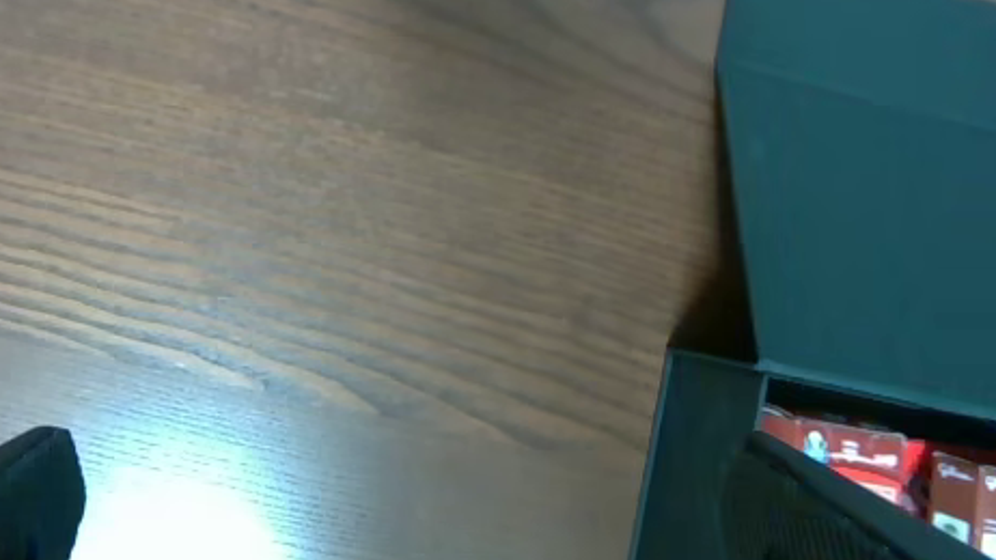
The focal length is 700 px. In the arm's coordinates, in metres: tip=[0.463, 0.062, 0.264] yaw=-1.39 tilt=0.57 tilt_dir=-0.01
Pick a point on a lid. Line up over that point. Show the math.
Lid: pixel (904, 238)
Where the gripper would land: (330, 335)
Offset right in the image: about 0.289 m
Offset up in the image: about 0.052 m
Image right, in the arm's axes = (cos(yaw), sin(yaw)) = (cos(-1.39), sin(-1.39)) = (0.180, -0.984)
Image up, in the arm's axes = (-sin(yaw), cos(yaw)) = (0.984, 0.180)
Move = offset right * image right + offset up * image up = 0.289 * (0.180, -0.984) + 0.052 * (0.984, 0.180) = (0.103, -0.275) m
Target = tip + move = (0.463, 0.062) + (0.103, -0.275) = (0.566, -0.213) m
Length of the move = sqrt(0.103^2 + (-0.275)^2) = 0.294 m
Lined up to begin with (within 0.02 m)? 0.294 >= 0.02, so no
